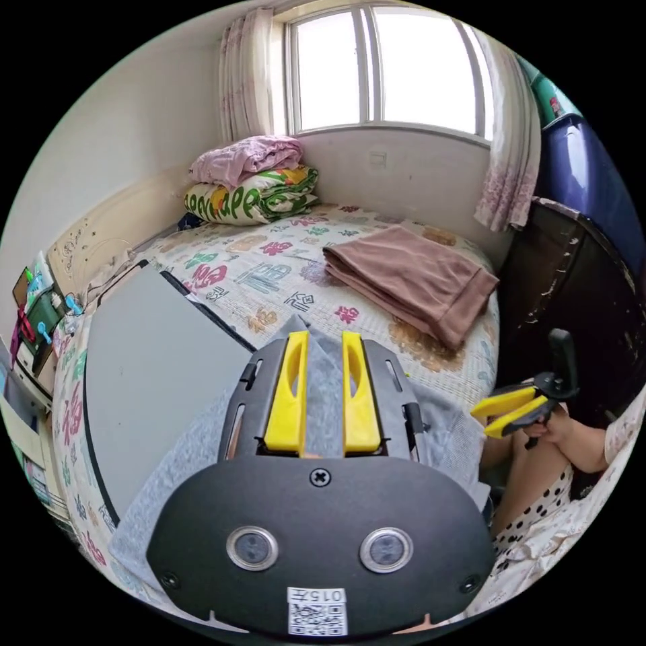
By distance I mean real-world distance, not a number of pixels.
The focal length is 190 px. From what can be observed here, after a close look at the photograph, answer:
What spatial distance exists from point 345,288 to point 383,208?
97.3 cm

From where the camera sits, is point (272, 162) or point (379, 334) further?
point (272, 162)

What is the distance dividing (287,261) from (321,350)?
1.459ft

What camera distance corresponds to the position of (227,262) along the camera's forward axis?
70.6 centimetres

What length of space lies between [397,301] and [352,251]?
215 mm

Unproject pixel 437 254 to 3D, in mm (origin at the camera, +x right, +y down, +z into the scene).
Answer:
(356, -237, 511)

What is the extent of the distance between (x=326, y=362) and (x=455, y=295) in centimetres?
37.6

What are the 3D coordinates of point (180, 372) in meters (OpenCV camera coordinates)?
(-0.312, 0.092, 0.333)

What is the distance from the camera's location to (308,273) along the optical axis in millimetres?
592

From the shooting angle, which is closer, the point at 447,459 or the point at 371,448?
the point at 371,448

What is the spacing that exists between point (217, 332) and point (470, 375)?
1.882 feet

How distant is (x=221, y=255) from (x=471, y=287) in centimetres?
98.4

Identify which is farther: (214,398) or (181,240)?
(181,240)

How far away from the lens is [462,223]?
83.8cm

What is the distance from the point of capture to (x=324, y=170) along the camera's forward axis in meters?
1.119

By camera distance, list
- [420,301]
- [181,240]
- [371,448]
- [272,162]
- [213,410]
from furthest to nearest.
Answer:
1. [181,240]
2. [272,162]
3. [420,301]
4. [213,410]
5. [371,448]

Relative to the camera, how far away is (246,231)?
0.998 m

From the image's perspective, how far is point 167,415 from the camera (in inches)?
10.38

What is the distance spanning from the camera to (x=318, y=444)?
0.794ft

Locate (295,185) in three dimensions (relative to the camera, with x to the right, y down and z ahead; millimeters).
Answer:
(-205, -996, 1078)

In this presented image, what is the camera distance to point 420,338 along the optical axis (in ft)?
1.287

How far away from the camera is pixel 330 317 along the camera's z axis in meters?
0.451

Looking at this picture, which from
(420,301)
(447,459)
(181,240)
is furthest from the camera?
(181,240)
